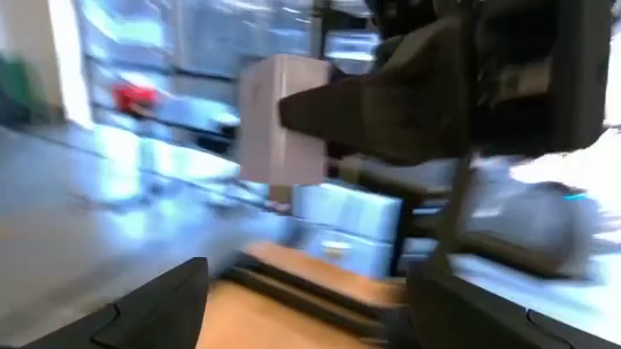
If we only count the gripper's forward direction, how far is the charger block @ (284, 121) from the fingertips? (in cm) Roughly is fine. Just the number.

7

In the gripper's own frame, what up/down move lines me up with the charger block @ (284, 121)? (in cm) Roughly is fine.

4 up

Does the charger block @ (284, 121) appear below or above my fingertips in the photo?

above

